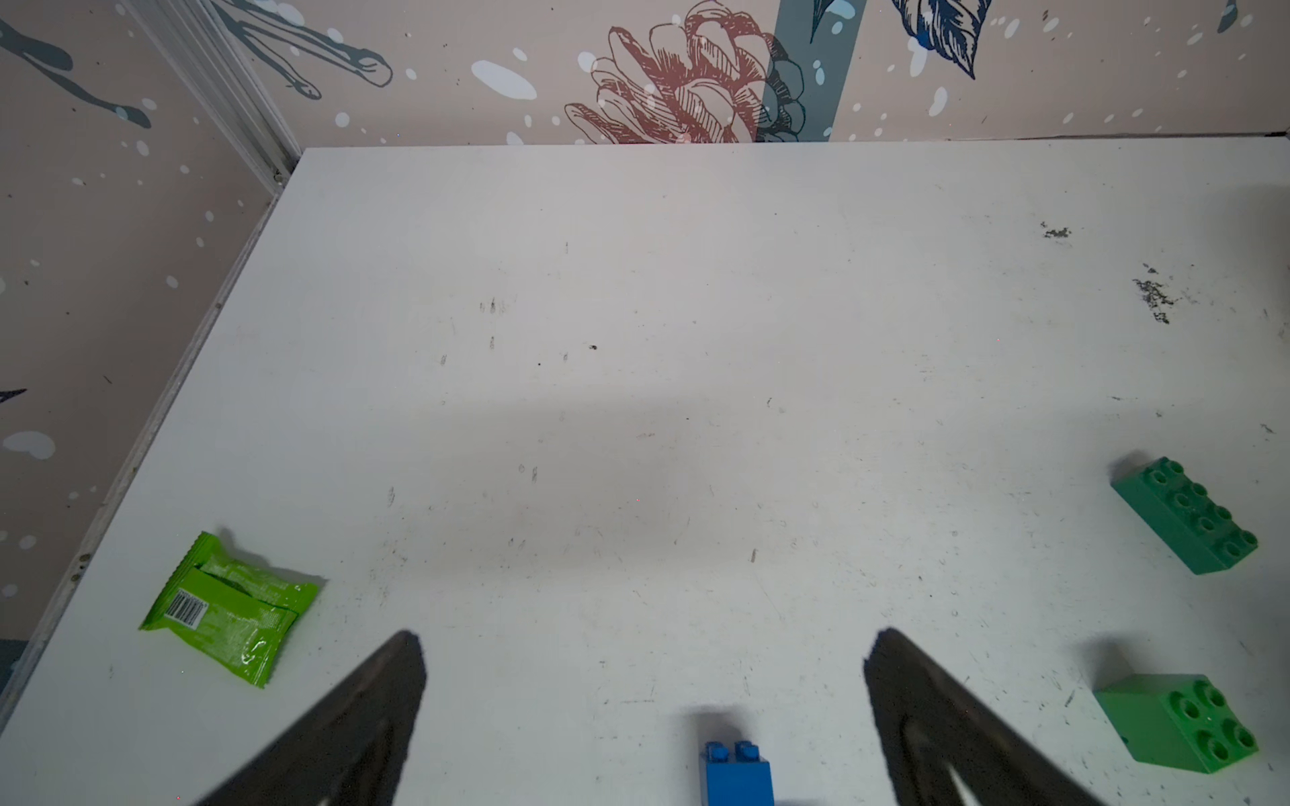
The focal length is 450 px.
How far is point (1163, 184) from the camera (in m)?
0.476
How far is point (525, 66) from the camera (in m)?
0.468
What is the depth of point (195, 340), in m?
0.432
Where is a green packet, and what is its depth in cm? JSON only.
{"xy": [226, 606], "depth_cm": 26.6}
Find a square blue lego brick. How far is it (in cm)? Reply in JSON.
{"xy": [741, 779], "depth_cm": 21.8}
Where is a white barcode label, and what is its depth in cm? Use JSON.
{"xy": [185, 608], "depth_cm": 26.5}
